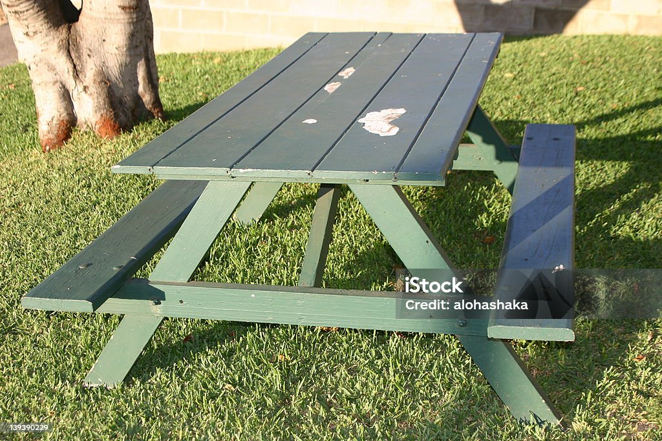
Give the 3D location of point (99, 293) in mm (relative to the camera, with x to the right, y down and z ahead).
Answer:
(-727, 229, 2256)

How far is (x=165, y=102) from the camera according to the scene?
233 inches

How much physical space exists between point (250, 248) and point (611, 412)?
1.81 m

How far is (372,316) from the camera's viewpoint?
7.73ft

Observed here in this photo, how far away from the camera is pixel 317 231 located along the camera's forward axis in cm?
313

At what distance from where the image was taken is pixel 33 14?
4617 mm

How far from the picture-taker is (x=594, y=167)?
14.4ft

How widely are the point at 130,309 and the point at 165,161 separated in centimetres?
61

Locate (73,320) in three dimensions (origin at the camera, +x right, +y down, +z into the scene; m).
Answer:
(-1.09, 0.42, 3.03)

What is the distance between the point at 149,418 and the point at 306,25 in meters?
6.35

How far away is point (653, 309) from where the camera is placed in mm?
2953

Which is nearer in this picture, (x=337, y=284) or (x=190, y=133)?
(x=190, y=133)

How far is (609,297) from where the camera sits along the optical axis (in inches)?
120

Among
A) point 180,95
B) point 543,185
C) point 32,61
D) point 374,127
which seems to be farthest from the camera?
point 180,95

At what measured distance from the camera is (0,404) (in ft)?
8.39

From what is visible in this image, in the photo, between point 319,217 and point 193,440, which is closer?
point 193,440

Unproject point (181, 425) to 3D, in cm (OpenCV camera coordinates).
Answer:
(-51, 70, 244)

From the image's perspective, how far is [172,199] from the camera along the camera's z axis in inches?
121

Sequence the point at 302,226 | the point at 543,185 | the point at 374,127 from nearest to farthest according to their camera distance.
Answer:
1. the point at 374,127
2. the point at 543,185
3. the point at 302,226

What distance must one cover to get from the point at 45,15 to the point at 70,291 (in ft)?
9.96

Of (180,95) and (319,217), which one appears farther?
(180,95)

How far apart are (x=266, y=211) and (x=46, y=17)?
2.08m

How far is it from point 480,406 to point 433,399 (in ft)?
0.53
